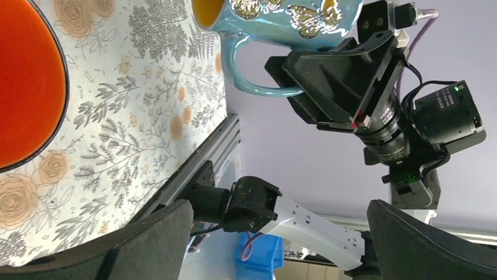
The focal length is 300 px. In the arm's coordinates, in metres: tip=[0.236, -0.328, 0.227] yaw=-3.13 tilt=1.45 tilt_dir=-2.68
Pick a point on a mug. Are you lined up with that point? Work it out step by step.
Mug: pixel (288, 12)
Going straight down, the gripper lands: left of the image
Offset right in the image ≈ 0.102 m
Offset up in the image ≈ 0.087 m
Image right, in the arm's axes = (cos(yaw), sin(yaw)) = (cos(-3.13), sin(-3.13)) = (-1.000, -0.012)
Image up, in the arm's axes = (-sin(yaw), cos(yaw)) = (0.012, -1.000)
Move = offset right × image right + offset up × image up = 0.102 × (-1.000, -0.012) + 0.087 × (0.012, -1.000) = (-0.101, -0.088) m
New position = tip + move = (0.236, -0.328) + (-0.101, -0.088) = (0.135, -0.416) m
Distance to move = √((-0.101)² + (-0.088)²) = 0.134 m
Lined up (within 0.02 m)? 0.134 ≥ 0.02, so no
